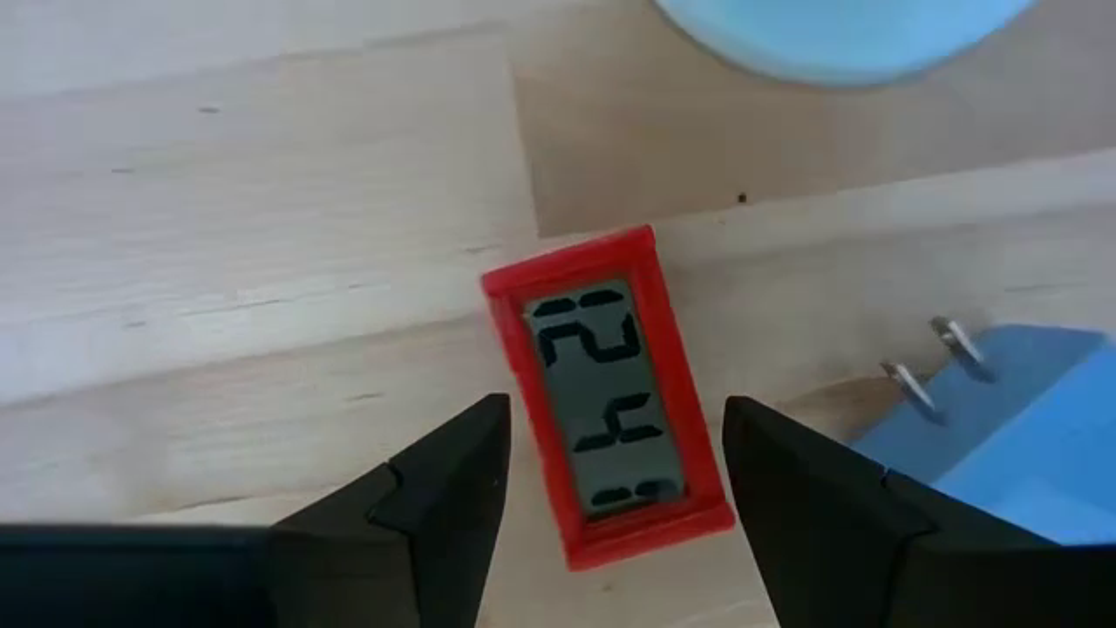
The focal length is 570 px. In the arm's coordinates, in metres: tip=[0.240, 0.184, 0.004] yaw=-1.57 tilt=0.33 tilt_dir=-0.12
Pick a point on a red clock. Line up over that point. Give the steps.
Red clock: pixel (609, 419)
Spot straight below the gripper: (612, 413)
Gap right in the picture ≈ -0.001 m
Gap up in the picture ≈ -0.001 m
Picture right, in the arm's axes = (cos(yaw), sin(yaw)) = (cos(-1.57), sin(-1.57)) = (0.001, -1.000)
Picture up, in the arm's axes = (-sin(yaw), cos(yaw)) = (1.000, 0.001)
Move = gap right * picture right + gap up * picture up = -0.001 * (0.001, -1.000) + (-0.001) * (1.000, 0.001) = (-0.001, 0.001) m
Goal = tip + move = (0.240, 0.184) + (-0.001, 0.001) = (0.239, 0.185) m
Length of the move = sqrt((-0.001)^2 + 0.001^2) = 0.001 m
Lined up before the move (within 0.02 m)? 0.001 < 0.02, so yes
